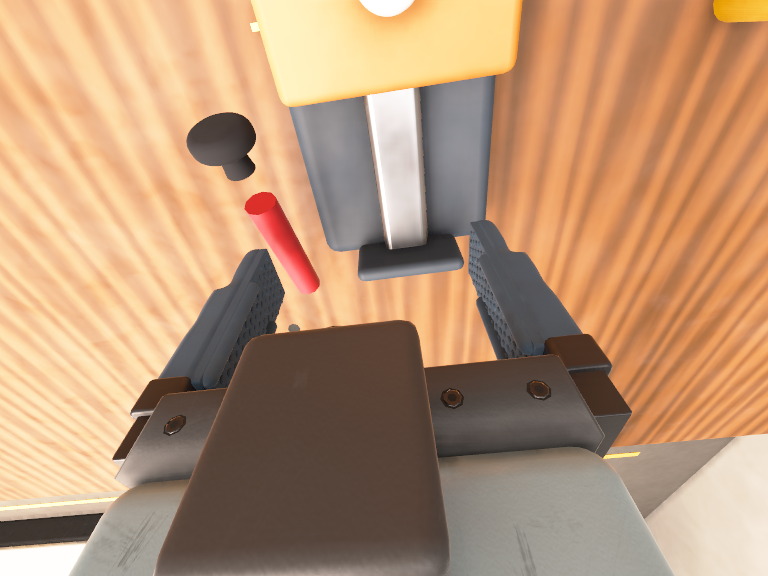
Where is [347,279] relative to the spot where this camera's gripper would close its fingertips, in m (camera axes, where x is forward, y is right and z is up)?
(0.135, -0.027, -0.006)

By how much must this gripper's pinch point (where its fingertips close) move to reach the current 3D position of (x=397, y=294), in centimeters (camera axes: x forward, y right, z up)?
(14.7, 1.9, -2.0)

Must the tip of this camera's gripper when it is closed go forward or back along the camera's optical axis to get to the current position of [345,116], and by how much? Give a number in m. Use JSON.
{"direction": "forward", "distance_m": 0.026}

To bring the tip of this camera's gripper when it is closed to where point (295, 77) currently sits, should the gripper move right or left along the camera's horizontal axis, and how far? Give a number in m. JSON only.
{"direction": "left", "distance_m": 0.024}

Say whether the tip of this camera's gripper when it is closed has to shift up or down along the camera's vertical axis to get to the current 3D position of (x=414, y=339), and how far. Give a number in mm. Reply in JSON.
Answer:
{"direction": "down", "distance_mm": 23}

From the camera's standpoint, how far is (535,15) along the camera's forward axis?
0.181m

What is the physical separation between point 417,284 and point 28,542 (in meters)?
5.063

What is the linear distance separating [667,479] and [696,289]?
13.523ft

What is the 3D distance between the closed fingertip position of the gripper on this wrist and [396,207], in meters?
0.060

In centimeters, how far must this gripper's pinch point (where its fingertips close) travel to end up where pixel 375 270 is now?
4.9

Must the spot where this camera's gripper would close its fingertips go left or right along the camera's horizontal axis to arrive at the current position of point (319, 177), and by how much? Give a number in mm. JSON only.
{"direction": "left", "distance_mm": 35}

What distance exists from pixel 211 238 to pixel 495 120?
23.3 centimetres

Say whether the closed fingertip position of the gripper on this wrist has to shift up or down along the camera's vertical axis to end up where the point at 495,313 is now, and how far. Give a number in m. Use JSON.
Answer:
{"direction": "down", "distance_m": 0.024}

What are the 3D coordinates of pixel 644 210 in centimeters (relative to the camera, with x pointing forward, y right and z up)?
(25.8, 21.0, 6.2)

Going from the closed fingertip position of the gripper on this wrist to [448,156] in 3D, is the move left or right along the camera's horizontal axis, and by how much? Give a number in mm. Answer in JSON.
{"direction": "right", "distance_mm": 46}

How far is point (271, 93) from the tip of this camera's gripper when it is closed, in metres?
0.133

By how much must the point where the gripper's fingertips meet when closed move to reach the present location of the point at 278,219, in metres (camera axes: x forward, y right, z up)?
(0.002, -0.046, 0.020)

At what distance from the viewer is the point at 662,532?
11.608ft

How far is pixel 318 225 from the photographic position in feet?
0.846

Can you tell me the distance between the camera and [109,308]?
1.003 feet
